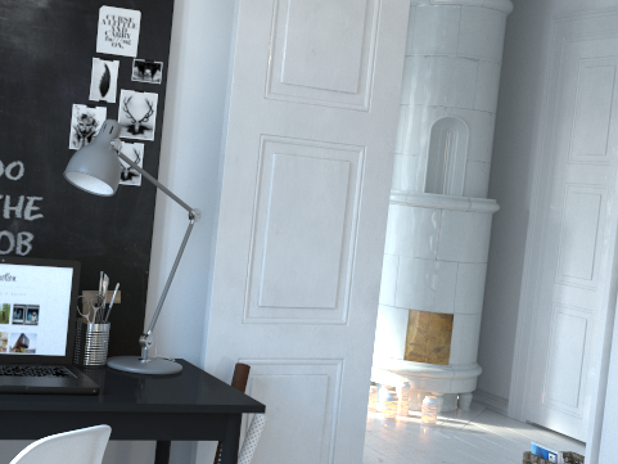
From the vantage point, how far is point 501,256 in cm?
756

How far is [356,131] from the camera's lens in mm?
3812

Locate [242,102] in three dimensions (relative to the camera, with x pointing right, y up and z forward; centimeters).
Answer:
(-21, 41, 355)

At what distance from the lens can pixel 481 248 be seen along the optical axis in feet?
23.4

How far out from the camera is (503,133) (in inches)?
301

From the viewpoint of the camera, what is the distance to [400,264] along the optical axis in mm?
7058

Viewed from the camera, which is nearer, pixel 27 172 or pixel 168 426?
pixel 168 426

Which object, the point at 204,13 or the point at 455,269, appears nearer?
the point at 204,13

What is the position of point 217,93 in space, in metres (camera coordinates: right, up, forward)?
(-0.30, 0.45, 3.69)

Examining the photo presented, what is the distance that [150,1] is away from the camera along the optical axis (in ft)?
11.5

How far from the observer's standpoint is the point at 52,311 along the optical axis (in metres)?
3.12

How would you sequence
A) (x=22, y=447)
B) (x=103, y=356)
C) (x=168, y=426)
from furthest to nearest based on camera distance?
(x=22, y=447), (x=103, y=356), (x=168, y=426)

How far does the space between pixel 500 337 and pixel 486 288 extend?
36cm

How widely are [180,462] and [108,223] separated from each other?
846mm

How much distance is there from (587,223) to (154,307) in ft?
12.3

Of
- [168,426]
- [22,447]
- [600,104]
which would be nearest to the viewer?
[168,426]

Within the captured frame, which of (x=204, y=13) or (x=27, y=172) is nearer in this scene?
(x=27, y=172)

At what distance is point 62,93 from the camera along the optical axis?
3.41 meters

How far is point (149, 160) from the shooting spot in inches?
140

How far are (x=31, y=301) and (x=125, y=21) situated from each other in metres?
0.95

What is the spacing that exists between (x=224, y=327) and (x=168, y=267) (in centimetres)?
27

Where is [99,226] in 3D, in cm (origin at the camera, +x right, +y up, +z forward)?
(-65, 2, 350)

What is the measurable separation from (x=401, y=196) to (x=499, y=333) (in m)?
1.21
